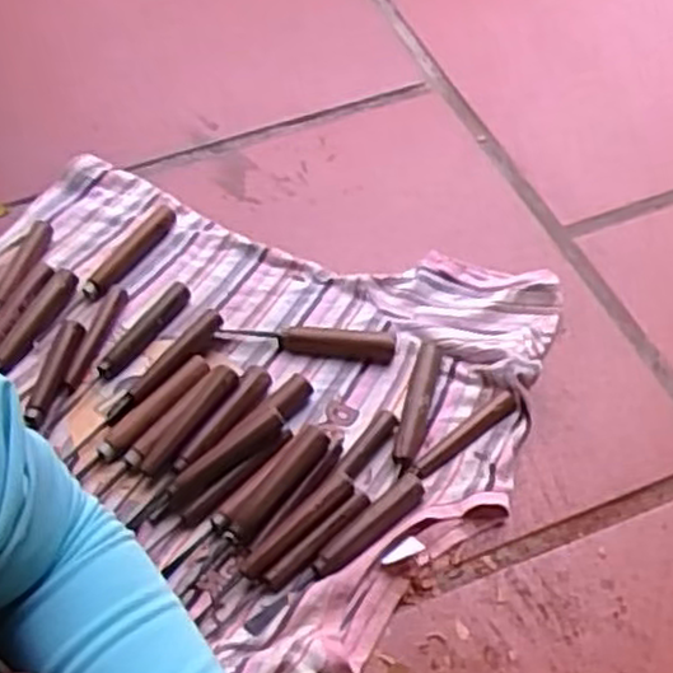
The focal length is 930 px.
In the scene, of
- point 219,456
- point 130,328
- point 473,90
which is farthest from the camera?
point 473,90

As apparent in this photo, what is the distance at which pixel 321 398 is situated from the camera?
0.798 metres

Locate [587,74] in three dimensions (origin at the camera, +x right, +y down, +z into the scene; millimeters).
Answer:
(283, -296, 1089)

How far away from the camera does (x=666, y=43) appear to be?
1128mm

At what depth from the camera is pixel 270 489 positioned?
0.726m

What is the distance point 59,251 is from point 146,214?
0.314 feet

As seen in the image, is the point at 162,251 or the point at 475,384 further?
the point at 162,251

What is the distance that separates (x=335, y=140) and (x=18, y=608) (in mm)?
751

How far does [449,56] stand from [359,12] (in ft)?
0.474

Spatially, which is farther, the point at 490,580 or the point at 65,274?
the point at 65,274

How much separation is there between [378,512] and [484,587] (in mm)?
98

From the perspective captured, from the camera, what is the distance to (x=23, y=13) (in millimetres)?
1223

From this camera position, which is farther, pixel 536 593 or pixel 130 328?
pixel 130 328

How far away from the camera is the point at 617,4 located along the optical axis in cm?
117.0

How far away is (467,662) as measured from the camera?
0.662 metres

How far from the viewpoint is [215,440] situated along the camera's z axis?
0.753m

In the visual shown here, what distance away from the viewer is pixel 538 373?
78.4cm

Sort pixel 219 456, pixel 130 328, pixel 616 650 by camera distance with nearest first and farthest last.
1. pixel 616 650
2. pixel 219 456
3. pixel 130 328

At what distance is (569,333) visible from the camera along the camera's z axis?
85.7cm

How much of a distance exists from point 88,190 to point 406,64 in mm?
400

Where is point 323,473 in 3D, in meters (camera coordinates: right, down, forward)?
(-0.010, 0.109, 0.732)

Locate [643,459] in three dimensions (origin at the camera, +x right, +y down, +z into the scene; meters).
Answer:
(0.253, 0.103, 0.777)

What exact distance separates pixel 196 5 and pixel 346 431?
685 mm
